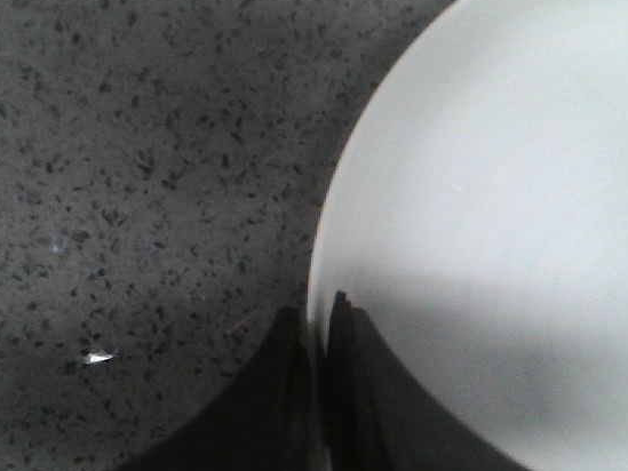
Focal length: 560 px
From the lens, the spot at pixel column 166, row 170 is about 5 in away.
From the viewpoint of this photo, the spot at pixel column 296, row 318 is 4 in away.
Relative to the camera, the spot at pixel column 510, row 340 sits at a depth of 5 in.
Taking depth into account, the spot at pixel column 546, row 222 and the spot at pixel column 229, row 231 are 3 in apart.
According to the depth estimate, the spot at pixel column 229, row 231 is 5 in from the camera.
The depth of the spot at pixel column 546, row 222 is 6 in.
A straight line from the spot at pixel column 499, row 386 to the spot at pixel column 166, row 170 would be 4 in long.
